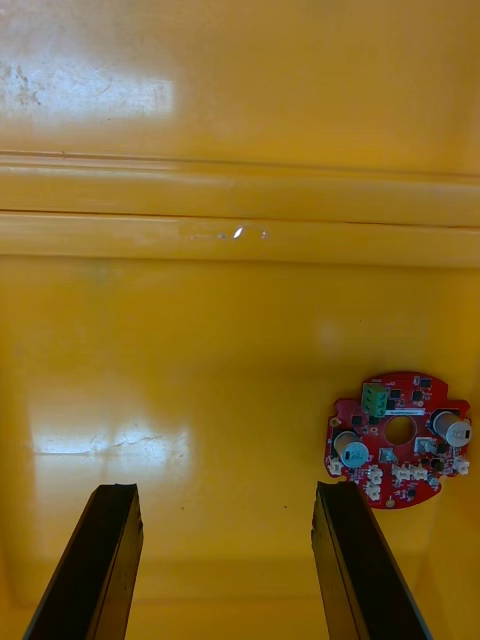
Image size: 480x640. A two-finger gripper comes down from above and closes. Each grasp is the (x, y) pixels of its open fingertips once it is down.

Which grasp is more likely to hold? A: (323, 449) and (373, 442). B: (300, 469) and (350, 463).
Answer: A

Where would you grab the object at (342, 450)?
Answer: [[320, 460], [377, 430]]

